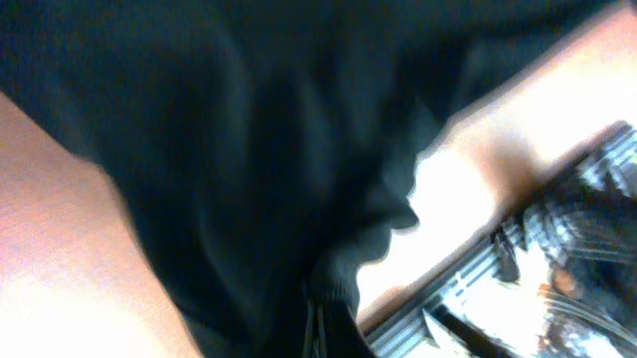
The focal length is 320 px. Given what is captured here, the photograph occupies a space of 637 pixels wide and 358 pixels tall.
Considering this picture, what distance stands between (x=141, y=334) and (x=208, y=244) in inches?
3.22

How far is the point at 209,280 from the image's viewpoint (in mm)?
234

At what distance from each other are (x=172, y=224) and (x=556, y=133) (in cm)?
47.1

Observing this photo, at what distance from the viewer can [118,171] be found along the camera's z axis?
19.9 cm

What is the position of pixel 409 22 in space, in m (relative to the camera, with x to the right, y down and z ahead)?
(0.077, -0.134, 0.275)

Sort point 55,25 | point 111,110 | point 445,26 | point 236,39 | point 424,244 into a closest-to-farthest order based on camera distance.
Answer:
point 55,25 → point 111,110 → point 236,39 → point 445,26 → point 424,244

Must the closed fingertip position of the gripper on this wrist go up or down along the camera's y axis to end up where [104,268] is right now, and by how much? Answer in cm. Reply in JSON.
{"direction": "down", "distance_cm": 2.4}

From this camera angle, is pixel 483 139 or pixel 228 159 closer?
pixel 228 159

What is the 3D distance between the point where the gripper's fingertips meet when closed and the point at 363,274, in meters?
0.236

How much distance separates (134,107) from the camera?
194 millimetres

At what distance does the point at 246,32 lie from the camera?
0.695ft

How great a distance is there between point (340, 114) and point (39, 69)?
0.191 m

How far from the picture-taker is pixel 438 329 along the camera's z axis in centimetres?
35.0

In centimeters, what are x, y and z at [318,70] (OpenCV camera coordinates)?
(-0.1, -8.3, 24.5)

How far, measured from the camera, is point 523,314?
40.0 centimetres

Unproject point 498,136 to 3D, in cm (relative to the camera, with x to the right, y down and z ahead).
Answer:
(20.4, -4.9, 36.8)

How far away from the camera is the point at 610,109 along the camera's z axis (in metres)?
0.478

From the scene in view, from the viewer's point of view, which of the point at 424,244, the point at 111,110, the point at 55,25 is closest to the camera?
the point at 55,25

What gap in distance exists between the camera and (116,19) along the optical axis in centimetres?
17.6

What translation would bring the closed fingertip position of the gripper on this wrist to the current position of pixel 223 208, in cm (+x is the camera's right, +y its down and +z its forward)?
(-6.9, -1.3, 13.9)

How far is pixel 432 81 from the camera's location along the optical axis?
0.988ft

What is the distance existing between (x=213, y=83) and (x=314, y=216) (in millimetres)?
127

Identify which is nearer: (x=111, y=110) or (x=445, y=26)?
(x=111, y=110)

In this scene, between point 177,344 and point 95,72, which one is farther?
point 177,344

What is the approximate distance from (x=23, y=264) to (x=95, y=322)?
58 millimetres

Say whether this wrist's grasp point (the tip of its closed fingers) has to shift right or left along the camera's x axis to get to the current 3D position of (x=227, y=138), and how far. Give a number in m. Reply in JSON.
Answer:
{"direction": "left", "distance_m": 0.063}
